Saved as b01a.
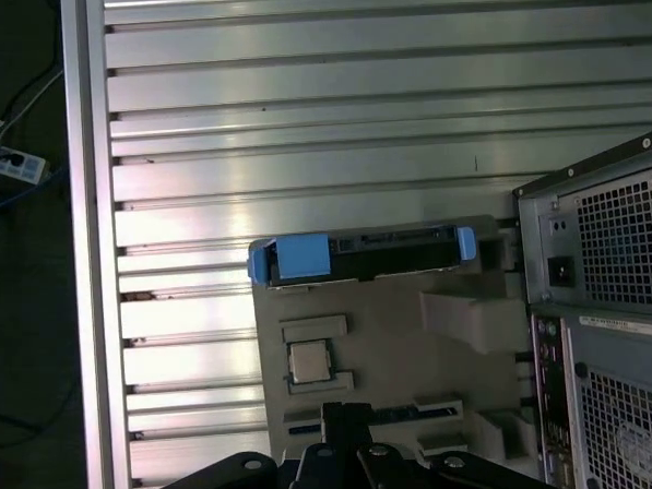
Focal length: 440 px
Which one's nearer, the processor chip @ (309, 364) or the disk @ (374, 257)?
The disk.
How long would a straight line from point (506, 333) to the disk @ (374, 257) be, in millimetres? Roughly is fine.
84 mm.
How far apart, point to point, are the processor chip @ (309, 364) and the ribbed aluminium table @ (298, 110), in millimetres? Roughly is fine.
221 mm.
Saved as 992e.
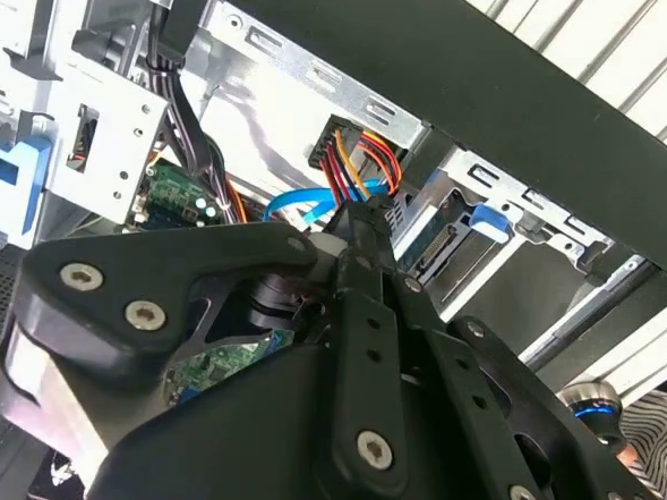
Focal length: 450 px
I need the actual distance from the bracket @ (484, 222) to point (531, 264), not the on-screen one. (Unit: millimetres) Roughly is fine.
110 mm.
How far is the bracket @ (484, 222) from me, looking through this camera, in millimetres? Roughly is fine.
184 mm.
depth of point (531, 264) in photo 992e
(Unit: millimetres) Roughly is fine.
274 mm.
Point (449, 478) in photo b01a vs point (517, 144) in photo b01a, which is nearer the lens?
Point (449, 478) in photo b01a.
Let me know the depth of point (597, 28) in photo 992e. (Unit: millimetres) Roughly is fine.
297 mm.
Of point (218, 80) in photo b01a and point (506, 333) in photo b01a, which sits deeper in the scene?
Point (218, 80) in photo b01a.
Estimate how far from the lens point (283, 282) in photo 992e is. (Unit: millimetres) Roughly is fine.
108 mm.
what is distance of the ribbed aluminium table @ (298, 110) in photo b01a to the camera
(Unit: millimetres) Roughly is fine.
389 mm.
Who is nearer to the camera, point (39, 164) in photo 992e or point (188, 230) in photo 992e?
Point (188, 230) in photo 992e.
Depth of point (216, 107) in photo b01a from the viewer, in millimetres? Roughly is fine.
387 mm.
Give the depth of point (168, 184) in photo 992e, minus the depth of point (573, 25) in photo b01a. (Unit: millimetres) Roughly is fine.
-66 mm.
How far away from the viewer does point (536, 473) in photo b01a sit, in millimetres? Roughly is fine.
371 mm.
